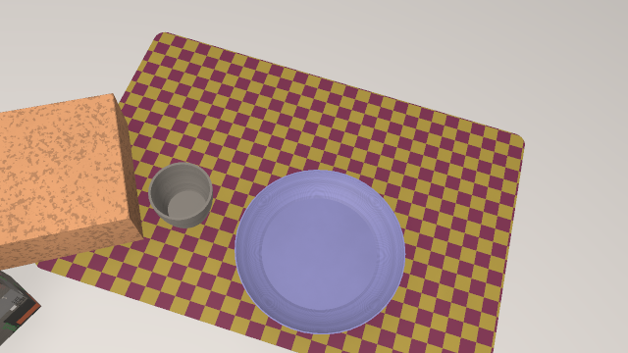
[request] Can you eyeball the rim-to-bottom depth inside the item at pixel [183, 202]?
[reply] 4.3 cm
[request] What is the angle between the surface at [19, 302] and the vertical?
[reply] 0 degrees
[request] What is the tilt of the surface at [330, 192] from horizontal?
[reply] 27 degrees
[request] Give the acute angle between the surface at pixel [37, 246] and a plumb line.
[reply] 0 degrees
